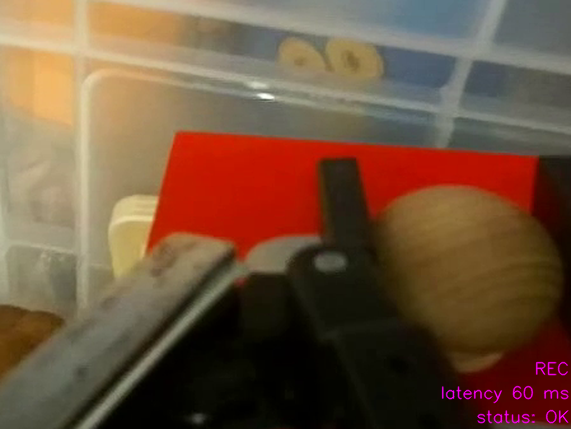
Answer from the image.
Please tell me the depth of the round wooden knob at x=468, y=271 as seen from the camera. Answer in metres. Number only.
0.146
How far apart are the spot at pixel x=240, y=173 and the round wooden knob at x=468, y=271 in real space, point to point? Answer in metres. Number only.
0.064
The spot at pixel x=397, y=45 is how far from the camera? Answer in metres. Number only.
0.191
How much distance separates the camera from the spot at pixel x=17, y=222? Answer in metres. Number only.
0.248
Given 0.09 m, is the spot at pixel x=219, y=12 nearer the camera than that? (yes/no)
No.
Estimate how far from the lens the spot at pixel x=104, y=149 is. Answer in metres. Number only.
0.225
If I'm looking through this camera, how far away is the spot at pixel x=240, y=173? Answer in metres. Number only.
0.194
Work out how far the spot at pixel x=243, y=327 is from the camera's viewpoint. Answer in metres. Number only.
0.121
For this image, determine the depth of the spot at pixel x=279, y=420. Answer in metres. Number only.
0.127
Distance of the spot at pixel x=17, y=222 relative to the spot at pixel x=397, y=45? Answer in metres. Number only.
0.116
